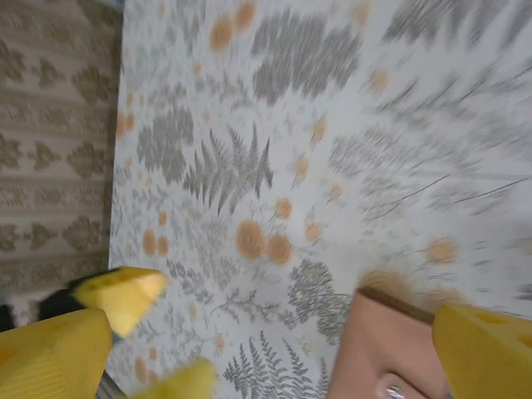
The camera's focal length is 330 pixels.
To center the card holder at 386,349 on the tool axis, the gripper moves 8.1cm to the right and 11.5cm down.
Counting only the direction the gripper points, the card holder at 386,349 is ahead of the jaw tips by 8.6cm.
